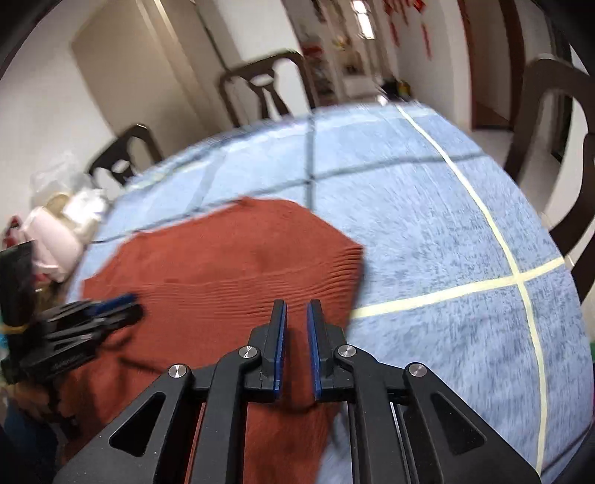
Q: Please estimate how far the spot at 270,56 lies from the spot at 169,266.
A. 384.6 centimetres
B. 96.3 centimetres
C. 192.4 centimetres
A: B. 96.3 centimetres
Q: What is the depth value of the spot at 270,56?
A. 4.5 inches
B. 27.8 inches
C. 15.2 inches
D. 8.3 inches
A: B. 27.8 inches
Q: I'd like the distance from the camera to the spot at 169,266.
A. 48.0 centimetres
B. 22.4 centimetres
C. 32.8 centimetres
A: B. 22.4 centimetres
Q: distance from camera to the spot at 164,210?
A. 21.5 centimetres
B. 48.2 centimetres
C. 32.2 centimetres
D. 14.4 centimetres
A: C. 32.2 centimetres
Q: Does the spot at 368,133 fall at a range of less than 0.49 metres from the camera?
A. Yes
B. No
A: A. Yes
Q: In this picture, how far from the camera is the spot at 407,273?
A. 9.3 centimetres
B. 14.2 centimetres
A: B. 14.2 centimetres
